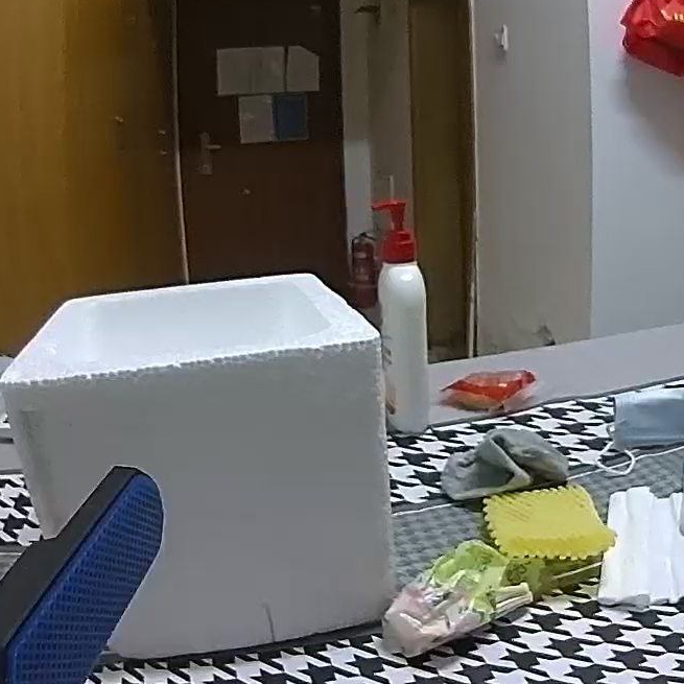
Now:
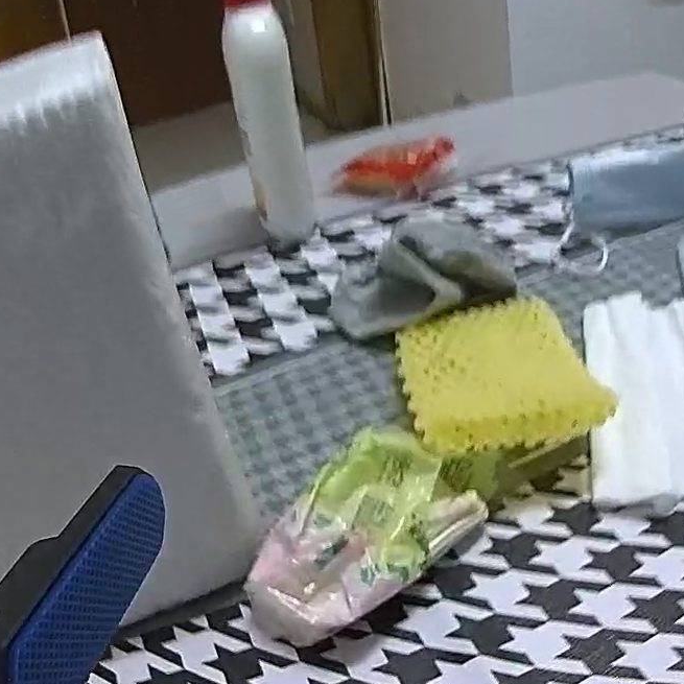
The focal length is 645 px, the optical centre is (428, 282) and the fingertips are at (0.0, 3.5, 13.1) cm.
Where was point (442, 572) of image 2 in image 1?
[499, 628]
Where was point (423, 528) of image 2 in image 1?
[494, 595]
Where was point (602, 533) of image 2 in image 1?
[601, 617]
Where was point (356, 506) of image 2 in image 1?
[456, 580]
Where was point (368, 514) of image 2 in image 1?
[463, 584]
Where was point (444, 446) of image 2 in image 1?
[512, 553]
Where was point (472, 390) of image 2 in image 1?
[532, 527]
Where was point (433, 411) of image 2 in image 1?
[507, 534]
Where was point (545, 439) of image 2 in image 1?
[574, 555]
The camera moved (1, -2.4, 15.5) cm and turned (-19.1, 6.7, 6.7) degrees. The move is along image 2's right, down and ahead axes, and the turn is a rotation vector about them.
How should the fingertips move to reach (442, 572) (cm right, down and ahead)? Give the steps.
Same point in image 1: (499, 628)
Lens distortion: too large to triangulate
Depth ≈ 19.3 cm
Right of the camera ≈ 0.5 cm
Down from the camera ≈ 9.4 cm
Offset = (right, down, depth) − fingertips = (0.5, 9.4, 19.3) − (0.0, 3.5, 13.1) = (0.5, 5.9, 6.2) cm
Would the fingertips close on that exact spot? no
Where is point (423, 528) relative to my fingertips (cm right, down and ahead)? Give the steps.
Same point in image 1: (494, 595)
Lens distortion: too large to triangulate
Depth ≈ 18.4 cm
Right of the camera ≈ -0.1 cm
Down from the camera ≈ 7.4 cm
Offset = (right, down, depth) − fingertips = (-0.1, 7.4, 18.4) − (0.0, 3.5, 13.1) = (-0.1, 3.9, 5.3) cm
Would the fingertips close on that exact spot? no
